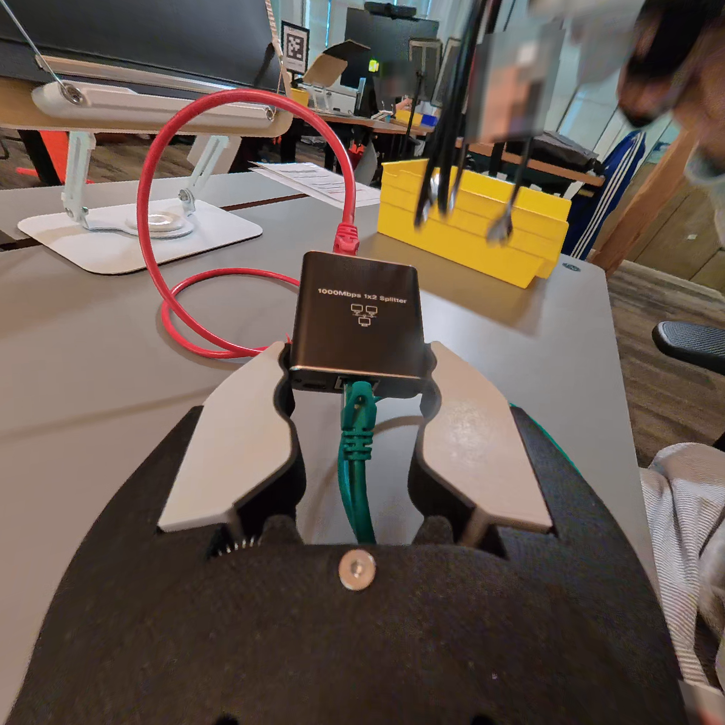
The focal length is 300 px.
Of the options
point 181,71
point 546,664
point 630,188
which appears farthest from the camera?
point 630,188

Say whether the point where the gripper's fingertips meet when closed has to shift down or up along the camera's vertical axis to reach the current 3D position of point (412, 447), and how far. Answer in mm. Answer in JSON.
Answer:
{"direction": "down", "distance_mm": 70}

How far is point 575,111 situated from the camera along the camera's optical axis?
487.9cm

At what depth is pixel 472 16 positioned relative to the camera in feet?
0.473

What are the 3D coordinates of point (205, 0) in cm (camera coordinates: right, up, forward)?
(-14.6, 33.7, 28.3)

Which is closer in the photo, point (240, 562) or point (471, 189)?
point (240, 562)

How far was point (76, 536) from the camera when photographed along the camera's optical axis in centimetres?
14.3

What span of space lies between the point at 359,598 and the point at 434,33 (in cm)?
684.1

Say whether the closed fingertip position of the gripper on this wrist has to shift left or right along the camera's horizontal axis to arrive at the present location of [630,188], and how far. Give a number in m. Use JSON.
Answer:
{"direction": "right", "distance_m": 2.849}

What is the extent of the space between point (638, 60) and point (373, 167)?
3.273 metres

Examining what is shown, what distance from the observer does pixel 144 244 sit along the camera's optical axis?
0.184 m

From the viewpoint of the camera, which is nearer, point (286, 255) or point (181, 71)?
point (181, 71)

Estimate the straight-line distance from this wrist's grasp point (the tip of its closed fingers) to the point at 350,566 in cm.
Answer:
10.2

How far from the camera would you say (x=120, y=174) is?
8.554ft

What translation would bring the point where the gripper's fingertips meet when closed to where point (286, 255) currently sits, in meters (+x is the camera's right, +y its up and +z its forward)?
(-0.099, 0.133, 0.260)

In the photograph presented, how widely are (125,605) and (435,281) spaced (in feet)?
1.426

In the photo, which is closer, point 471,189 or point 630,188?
point 471,189

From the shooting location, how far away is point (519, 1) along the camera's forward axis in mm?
4165

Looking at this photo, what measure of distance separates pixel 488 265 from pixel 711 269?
4.600m

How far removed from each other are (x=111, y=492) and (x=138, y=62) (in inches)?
12.75

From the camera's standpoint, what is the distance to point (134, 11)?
9.39 inches

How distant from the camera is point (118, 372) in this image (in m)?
0.216

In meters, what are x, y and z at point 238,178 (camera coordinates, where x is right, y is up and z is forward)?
(-0.257, 0.380, 0.627)

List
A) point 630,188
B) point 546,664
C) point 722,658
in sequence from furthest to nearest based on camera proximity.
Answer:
1. point 630,188
2. point 722,658
3. point 546,664

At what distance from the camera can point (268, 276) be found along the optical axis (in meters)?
0.349

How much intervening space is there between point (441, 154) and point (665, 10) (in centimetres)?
13.3

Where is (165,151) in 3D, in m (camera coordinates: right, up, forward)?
(-2.197, 2.362, 3.401)
